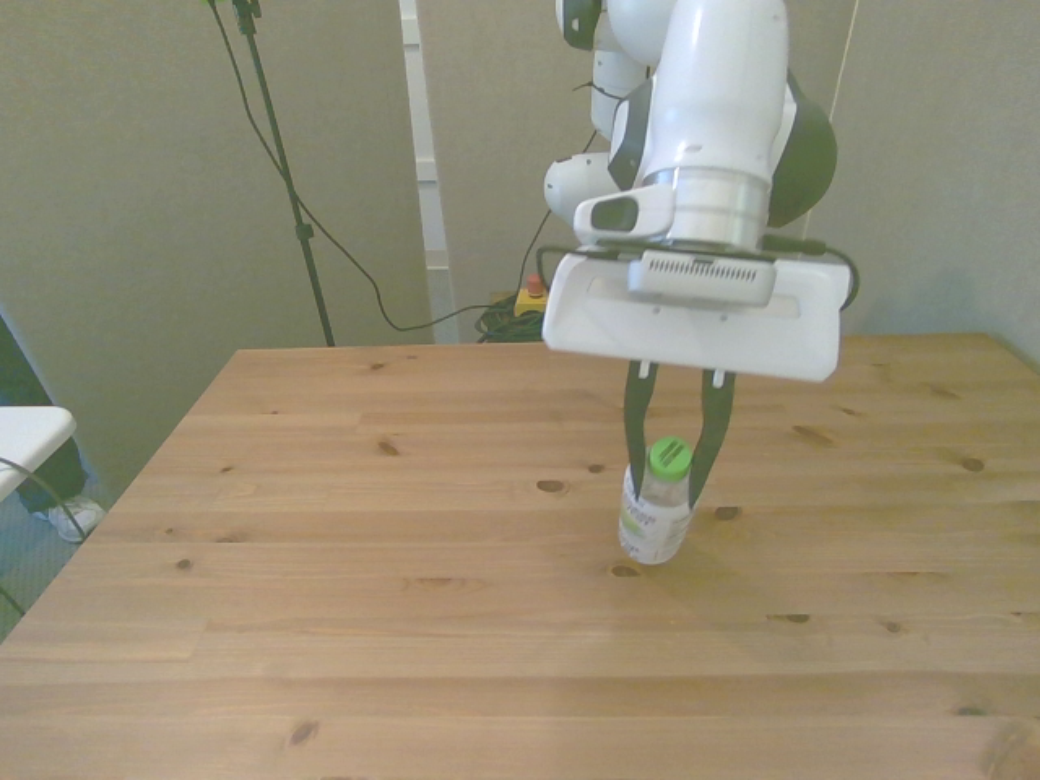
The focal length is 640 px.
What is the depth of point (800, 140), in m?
0.491
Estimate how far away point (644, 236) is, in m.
0.423
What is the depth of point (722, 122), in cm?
40.5
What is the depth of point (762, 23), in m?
0.400
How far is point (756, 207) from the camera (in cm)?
41.3
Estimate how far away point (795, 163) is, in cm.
49.2
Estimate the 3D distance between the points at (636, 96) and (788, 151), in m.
0.127
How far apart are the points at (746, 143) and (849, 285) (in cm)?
11.8
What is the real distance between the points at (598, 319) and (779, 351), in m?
0.122
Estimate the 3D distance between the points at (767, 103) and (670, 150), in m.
0.065
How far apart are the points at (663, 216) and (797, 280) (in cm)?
9.9
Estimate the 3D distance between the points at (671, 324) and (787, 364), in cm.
8.0
